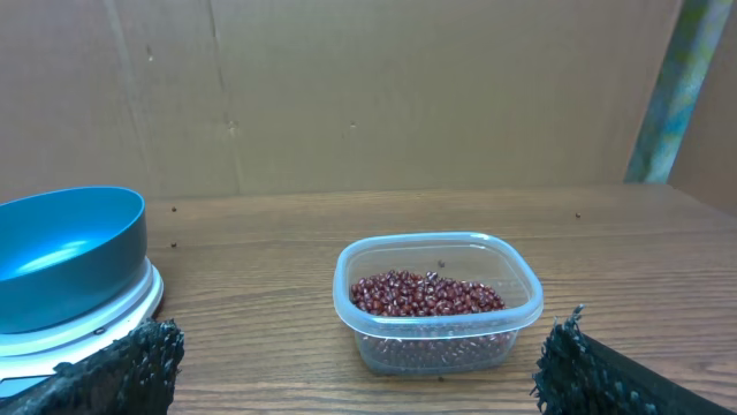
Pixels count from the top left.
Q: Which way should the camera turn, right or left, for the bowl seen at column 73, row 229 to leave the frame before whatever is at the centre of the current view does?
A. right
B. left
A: A
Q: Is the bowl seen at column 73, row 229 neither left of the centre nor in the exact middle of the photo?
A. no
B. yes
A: A
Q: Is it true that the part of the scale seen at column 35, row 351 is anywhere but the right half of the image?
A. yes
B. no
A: A
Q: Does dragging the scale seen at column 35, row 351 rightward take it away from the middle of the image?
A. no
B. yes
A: A
